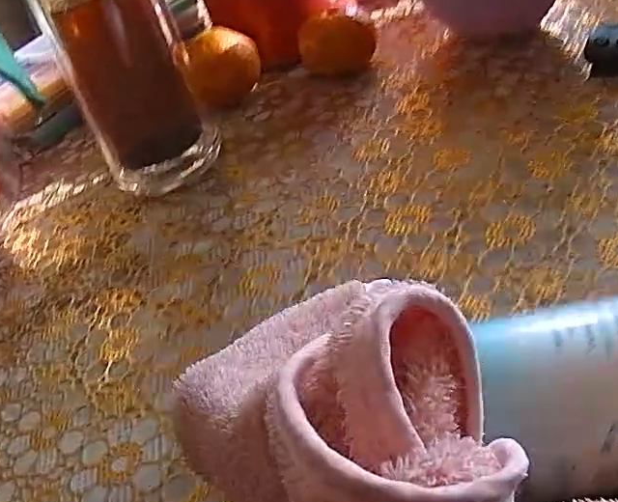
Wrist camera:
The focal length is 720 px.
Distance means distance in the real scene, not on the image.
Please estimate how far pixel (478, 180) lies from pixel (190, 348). 14.6 cm.
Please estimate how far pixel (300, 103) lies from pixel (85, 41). 14.2 cm.
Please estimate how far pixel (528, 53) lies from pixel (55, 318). 30.2 cm.
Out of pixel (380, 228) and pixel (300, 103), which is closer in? Pixel (380, 228).
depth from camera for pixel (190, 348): 28.9 cm.
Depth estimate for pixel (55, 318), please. 34.2 cm.
